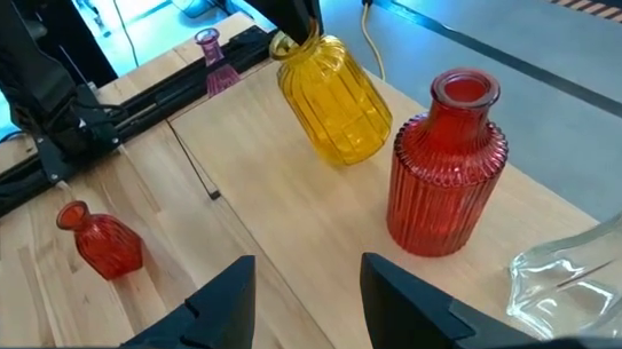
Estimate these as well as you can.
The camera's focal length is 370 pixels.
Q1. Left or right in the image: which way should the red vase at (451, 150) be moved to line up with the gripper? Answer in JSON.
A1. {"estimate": "left"}

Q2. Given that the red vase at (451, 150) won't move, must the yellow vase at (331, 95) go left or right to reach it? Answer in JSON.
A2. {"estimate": "right"}

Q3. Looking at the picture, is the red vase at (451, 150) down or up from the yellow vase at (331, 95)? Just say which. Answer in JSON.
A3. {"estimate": "down"}

